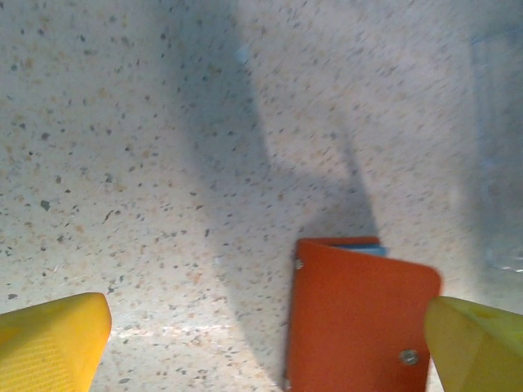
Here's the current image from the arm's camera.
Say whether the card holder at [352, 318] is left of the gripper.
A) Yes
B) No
B
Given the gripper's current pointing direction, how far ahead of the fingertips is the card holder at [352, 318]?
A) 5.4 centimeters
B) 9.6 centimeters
A
